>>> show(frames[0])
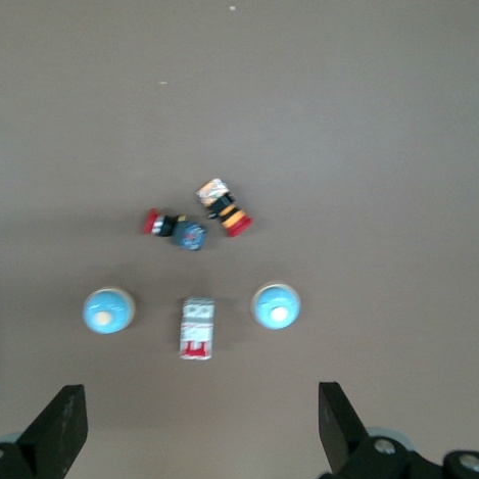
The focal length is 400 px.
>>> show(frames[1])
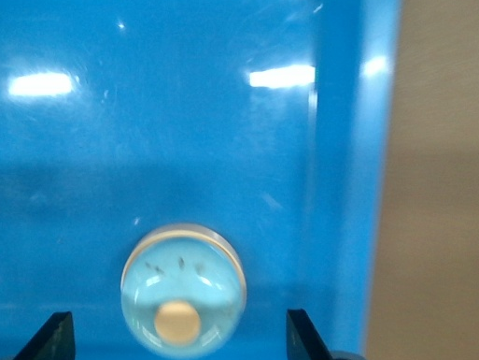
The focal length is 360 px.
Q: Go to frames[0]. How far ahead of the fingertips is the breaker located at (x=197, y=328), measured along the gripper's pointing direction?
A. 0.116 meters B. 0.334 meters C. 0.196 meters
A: B
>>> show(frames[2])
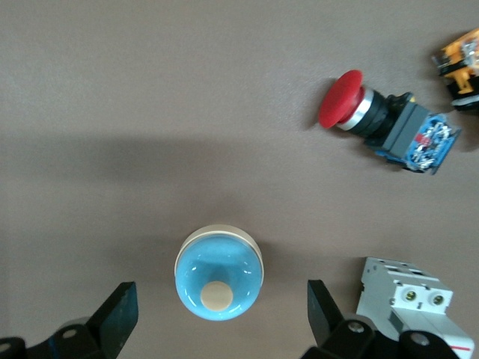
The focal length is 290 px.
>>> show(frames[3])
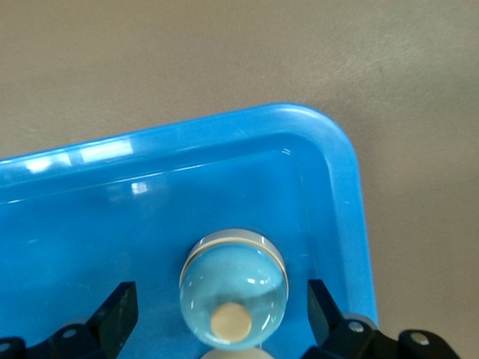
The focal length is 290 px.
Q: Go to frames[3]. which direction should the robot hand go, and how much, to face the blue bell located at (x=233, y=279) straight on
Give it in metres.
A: right: 0.007 meters, up: 0.012 meters
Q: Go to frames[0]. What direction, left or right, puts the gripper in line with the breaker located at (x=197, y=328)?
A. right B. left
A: B
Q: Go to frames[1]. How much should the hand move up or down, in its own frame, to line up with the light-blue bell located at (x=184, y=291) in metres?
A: up: 0.012 meters
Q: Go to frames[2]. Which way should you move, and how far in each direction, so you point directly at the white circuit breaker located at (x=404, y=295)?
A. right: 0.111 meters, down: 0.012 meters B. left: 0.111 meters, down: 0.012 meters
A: A
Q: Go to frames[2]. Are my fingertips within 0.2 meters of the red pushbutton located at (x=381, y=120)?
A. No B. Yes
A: B
